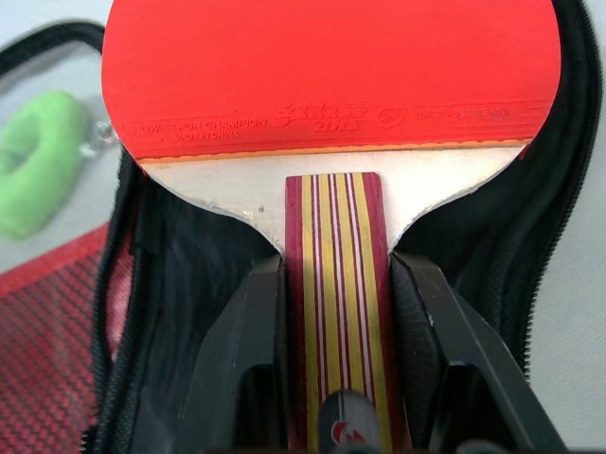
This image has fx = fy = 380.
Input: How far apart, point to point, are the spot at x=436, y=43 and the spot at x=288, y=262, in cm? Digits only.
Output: 7.9
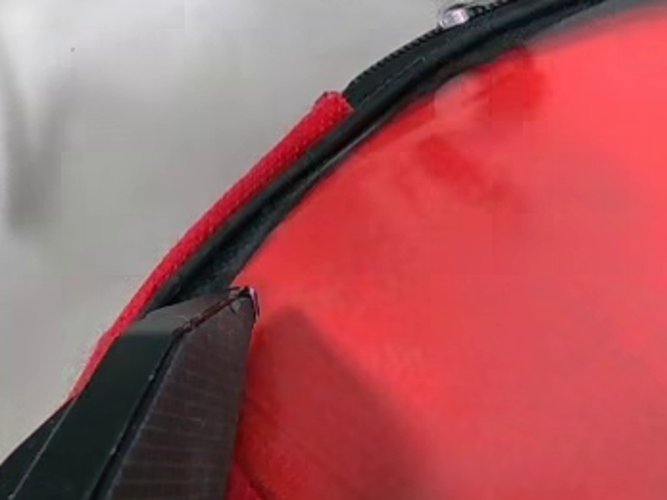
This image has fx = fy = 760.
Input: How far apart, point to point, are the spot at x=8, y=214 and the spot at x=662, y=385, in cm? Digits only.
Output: 11.8
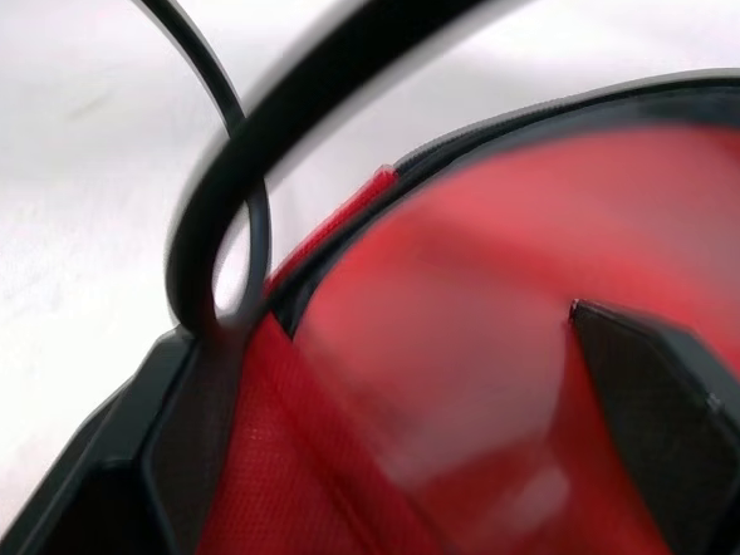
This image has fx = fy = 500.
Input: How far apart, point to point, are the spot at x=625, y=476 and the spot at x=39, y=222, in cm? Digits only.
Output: 16.0
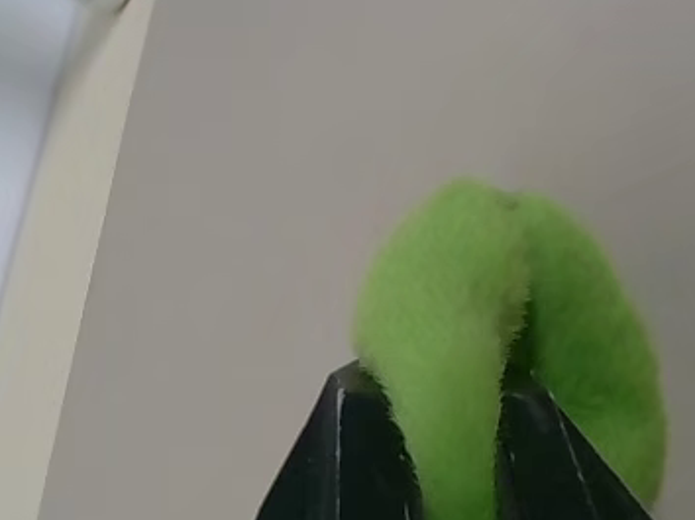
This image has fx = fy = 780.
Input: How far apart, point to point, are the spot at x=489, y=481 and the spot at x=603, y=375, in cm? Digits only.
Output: 2.9
